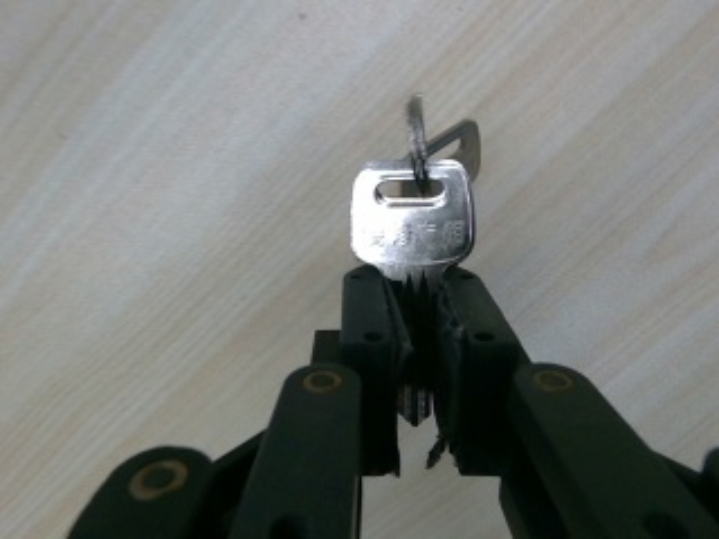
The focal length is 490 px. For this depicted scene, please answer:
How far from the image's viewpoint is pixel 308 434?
6.1cm

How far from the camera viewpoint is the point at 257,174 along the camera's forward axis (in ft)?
0.45

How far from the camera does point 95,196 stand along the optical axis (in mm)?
138

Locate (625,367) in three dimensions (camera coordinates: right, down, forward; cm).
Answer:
(8.0, 2.9, 14.4)

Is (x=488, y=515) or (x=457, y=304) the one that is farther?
(x=488, y=515)

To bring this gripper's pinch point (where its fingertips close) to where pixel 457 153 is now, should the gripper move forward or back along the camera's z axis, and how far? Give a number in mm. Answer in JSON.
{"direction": "forward", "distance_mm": 20}

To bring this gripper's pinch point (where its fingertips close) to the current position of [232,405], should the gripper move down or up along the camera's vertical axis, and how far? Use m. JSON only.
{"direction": "down", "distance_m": 0.034}

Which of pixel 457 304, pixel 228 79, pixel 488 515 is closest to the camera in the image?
pixel 457 304

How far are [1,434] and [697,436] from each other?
21.5cm

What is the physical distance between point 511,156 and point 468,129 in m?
0.01

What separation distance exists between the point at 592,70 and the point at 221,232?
111 millimetres

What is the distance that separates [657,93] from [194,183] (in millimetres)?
129

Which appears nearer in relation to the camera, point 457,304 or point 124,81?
point 457,304

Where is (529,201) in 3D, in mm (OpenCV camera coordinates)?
(48, -19, 136)

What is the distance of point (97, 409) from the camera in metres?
0.15

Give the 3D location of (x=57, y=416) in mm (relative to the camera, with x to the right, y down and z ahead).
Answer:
(-93, 45, 150)

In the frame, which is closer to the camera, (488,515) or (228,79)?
(228,79)

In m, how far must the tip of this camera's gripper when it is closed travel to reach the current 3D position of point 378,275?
0.01

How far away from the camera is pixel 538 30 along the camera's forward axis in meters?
0.13

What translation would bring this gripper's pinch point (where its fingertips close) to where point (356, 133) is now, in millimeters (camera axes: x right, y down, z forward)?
(-13, -45, 20)

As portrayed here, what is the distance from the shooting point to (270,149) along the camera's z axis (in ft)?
0.44

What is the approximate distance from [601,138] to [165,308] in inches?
5.22

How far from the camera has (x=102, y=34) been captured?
0.13 metres

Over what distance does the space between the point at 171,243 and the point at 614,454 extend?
122mm

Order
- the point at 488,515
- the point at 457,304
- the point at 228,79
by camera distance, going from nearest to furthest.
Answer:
the point at 457,304 → the point at 228,79 → the point at 488,515

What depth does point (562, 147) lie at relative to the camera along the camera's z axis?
0.13 meters

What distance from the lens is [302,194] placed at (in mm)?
137
